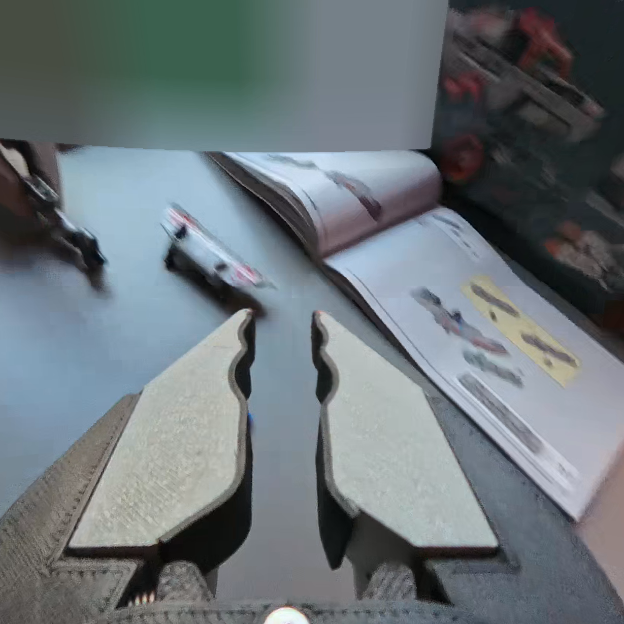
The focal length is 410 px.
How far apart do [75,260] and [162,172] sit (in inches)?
3.78

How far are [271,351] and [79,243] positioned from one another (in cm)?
11.3

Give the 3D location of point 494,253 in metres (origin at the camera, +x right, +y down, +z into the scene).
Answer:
(0.131, -0.041, 0.311)

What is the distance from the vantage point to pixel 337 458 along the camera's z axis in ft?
0.251

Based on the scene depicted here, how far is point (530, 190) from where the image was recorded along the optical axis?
294 millimetres

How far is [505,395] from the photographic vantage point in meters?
0.237

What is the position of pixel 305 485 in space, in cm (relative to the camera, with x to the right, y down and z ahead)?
(-0.3, 7.8, 17.6)

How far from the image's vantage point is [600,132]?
257mm

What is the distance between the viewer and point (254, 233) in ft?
0.883

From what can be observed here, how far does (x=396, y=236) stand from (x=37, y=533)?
266 millimetres

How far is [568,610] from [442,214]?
0.293m

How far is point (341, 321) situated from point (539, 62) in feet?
0.622

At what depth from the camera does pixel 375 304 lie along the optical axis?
9.75 inches

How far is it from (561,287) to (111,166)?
1.055 feet

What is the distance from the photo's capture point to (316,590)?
151 millimetres

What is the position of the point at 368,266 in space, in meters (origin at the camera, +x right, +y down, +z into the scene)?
(0.035, -0.027, 0.266)

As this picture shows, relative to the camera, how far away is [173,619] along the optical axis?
0.151ft

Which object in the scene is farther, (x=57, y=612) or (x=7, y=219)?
(x=7, y=219)

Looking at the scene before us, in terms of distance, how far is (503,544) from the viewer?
6.3cm
